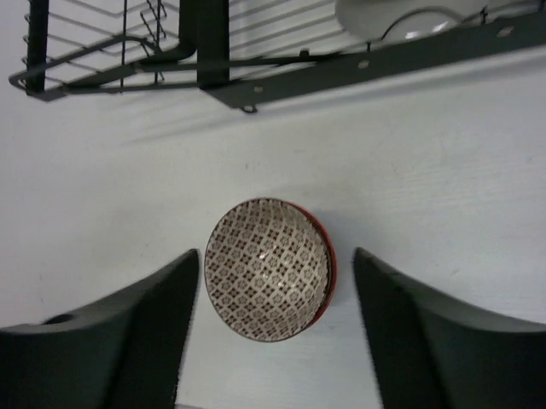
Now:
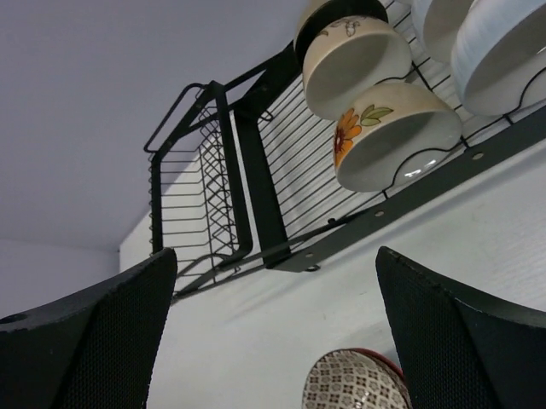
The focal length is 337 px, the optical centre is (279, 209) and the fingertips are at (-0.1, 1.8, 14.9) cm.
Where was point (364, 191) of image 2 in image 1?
[353, 33]
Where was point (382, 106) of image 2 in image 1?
out of view
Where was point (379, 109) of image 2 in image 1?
out of view
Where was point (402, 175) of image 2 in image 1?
[397, 31]
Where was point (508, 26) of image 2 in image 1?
out of view
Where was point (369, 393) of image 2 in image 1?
[277, 246]
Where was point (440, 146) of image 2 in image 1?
[456, 10]
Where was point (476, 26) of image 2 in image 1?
out of view
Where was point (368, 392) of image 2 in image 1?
[276, 245]
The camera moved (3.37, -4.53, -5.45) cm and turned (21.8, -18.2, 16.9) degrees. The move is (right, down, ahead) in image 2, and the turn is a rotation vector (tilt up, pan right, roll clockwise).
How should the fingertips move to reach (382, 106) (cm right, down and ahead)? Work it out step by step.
Match in image 1: out of view, so can't triangulate
Depth by eye: about 26.4 cm
Right of the camera = (x - centre x) * depth / focal length = (382 - 279) * 26.4 / 337 = 8.1 cm
Down from the camera = (y - centre y) * depth / focal length = (106 - 209) * 26.4 / 337 = -8.1 cm
Offset = (right, down, depth) - fingertips = (8.1, -8.1, 26.4) - (-0.1, 1.8, 14.9) = (8.2, -9.9, 11.5) cm
Would closing now pinch that exact spot? no
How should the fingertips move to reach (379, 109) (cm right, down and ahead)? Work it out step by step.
Match in image 1: out of view, so can't triangulate
Depth by eye: about 26.4 cm
Right of the camera = (x - centre x) * depth / focal length = (379 - 279) * 26.4 / 337 = 7.8 cm
Down from the camera = (y - centre y) * depth / focal length = (109 - 209) * 26.4 / 337 = -7.8 cm
Offset = (right, down, depth) - fingertips = (7.8, -7.8, 26.4) - (-0.1, 1.8, 14.9) = (7.9, -9.6, 11.5) cm
Would closing now pinch that exact spot? no
